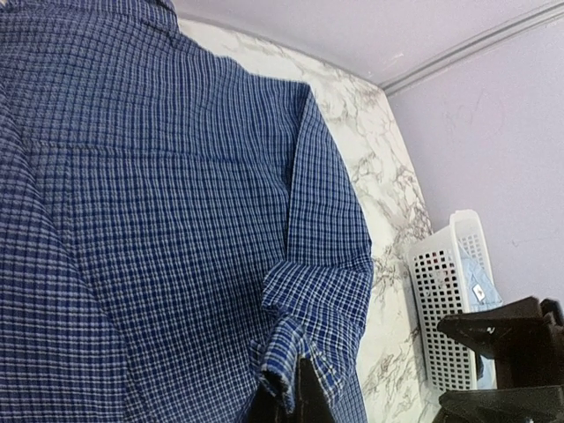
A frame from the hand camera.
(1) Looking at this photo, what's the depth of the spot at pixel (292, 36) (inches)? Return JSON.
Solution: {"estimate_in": 16.5}
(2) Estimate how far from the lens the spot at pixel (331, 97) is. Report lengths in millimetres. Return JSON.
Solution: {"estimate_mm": 456}
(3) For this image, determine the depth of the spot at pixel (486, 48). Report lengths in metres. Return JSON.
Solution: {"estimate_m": 0.493}
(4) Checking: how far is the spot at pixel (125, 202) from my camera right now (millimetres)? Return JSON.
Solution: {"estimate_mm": 201}
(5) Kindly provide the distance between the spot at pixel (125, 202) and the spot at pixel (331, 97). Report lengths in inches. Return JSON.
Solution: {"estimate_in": 14.6}
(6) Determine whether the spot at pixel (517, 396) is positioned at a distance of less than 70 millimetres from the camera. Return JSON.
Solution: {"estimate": false}
